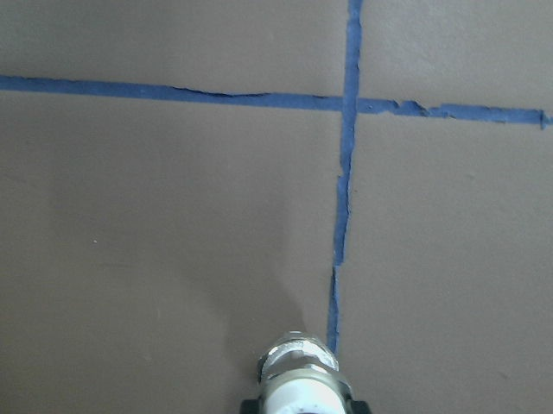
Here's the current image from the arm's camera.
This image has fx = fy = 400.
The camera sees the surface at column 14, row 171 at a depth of 26.2 centimetres.
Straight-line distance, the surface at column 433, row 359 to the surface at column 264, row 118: 18.8 centimetres.
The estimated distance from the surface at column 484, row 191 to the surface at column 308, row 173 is 11.4 centimetres.
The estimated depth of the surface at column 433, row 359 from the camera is 25.3 centimetres.
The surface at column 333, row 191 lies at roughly 26.0 centimetres from the camera.
